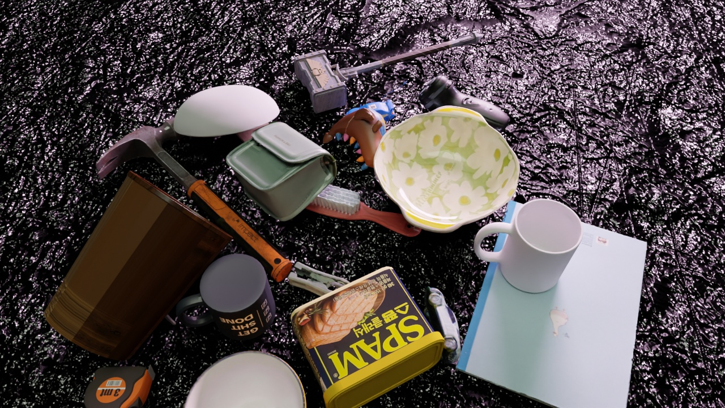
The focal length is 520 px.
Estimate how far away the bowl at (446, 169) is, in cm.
70.3
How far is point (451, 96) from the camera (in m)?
0.755
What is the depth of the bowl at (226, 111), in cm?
73.7
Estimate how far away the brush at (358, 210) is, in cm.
69.1
